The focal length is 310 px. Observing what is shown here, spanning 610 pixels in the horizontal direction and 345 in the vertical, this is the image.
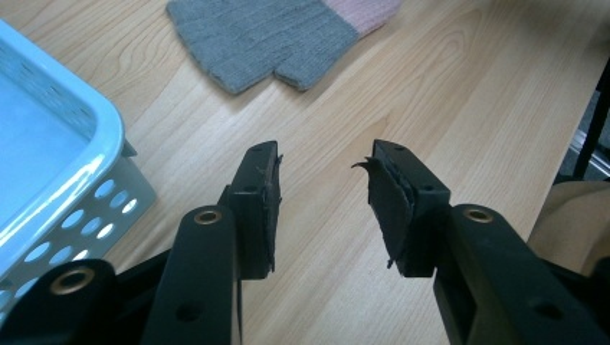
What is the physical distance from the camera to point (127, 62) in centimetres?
20.5

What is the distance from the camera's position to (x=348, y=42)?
0.228m

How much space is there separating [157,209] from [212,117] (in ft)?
0.215

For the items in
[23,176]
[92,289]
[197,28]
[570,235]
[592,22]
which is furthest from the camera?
[592,22]

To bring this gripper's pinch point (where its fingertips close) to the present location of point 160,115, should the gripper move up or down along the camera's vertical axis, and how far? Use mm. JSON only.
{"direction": "up", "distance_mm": 31}

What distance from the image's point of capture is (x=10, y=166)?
0.556 ft

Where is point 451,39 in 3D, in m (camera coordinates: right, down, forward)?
(0.121, -0.111, 0.258)

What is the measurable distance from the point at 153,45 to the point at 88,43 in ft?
0.133

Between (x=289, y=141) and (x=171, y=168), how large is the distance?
2.88 inches

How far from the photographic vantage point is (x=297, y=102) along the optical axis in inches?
8.39

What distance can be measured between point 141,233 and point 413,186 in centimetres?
14.9

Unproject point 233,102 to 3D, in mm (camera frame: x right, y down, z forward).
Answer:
(-47, -46, 206)

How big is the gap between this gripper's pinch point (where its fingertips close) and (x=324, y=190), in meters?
0.087

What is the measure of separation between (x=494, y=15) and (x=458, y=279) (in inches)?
11.76

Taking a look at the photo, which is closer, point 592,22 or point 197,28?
point 197,28

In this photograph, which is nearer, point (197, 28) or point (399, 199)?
point (399, 199)

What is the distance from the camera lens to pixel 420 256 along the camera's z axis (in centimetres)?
8.2

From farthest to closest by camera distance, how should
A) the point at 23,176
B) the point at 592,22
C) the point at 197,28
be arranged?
the point at 592,22, the point at 197,28, the point at 23,176

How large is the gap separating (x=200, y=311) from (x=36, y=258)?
0.099 metres

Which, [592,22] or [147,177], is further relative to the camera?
[592,22]

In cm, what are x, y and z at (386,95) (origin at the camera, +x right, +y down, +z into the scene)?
(5.9, -5.6, 22.7)

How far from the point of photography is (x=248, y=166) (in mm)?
95

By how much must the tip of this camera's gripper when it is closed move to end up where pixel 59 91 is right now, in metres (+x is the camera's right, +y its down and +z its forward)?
(-0.092, -0.024, 0.002)

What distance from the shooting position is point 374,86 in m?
0.228

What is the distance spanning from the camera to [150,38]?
0.215 metres

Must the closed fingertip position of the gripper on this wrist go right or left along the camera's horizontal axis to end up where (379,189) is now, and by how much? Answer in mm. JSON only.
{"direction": "right", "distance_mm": 19}

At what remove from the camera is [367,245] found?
18.5 cm
